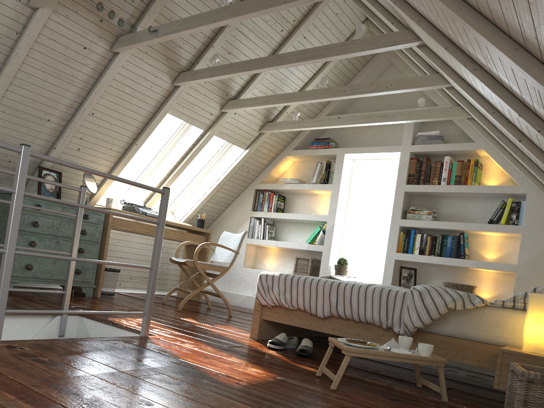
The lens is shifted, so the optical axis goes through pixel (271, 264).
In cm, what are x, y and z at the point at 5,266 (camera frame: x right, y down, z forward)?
(-109, 1, 191)

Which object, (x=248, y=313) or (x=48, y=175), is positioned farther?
(x=248, y=313)

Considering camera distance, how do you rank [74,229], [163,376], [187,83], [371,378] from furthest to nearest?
[187,83], [74,229], [371,378], [163,376]

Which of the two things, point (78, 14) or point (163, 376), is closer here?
point (163, 376)

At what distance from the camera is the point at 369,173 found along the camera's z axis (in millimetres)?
5074

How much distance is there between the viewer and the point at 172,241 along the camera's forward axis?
5492 mm

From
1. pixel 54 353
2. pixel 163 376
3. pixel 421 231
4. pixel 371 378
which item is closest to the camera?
pixel 163 376

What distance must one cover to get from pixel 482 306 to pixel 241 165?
3.48 metres

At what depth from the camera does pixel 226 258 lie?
4.38 m

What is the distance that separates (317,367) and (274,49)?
297 cm

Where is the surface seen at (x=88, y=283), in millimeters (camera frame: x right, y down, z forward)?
(-1586, 161, 4037)

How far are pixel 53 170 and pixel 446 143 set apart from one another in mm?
3543

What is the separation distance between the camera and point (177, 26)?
299 cm

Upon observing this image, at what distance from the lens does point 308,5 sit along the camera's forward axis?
12.8 ft

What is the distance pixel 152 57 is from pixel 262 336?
7.59 ft

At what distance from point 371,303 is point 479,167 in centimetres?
235

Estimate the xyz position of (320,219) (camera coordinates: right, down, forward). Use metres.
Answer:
(0.51, -0.48, 4.95)

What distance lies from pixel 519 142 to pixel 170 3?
2.53 meters

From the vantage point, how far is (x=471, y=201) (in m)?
4.28

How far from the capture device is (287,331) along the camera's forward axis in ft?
10.8

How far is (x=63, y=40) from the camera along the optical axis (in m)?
3.20

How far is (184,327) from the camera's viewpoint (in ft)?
10.2

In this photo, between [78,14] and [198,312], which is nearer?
[78,14]
